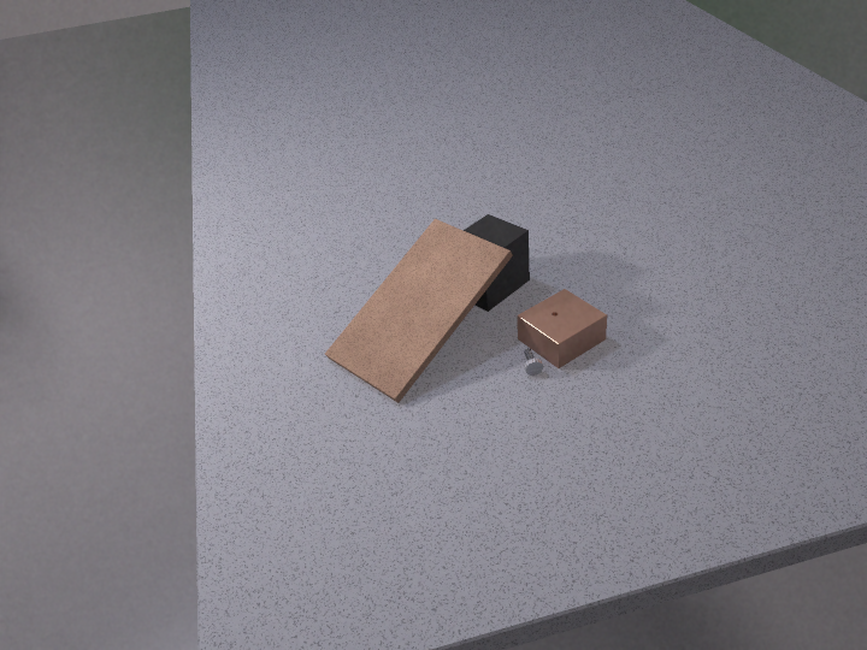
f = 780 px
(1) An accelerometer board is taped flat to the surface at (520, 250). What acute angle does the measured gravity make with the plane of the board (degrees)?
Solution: ~0 deg
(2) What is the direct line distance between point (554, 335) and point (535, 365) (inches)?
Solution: ~1.4 inches
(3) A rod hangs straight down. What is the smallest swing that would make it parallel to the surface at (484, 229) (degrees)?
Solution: ~90 deg
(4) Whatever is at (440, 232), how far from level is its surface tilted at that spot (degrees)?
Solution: ~23 deg
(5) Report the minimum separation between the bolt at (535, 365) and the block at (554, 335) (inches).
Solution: ~0.3 inches
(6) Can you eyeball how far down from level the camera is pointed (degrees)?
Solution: ~39 deg
